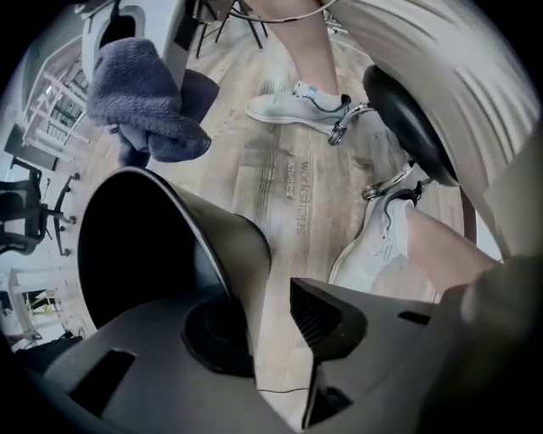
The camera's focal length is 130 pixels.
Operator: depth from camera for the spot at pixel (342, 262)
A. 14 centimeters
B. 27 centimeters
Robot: B
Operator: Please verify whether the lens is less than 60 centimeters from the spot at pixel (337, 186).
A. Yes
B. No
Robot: A
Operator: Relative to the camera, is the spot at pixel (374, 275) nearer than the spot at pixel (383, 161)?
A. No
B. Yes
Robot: B
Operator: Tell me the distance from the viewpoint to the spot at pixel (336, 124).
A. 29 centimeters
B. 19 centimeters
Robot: A
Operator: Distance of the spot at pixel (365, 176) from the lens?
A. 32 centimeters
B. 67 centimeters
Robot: A
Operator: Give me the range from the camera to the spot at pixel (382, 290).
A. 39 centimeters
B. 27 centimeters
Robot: B
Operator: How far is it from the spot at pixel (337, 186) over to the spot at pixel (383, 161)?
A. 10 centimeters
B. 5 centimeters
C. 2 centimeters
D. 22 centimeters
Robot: D
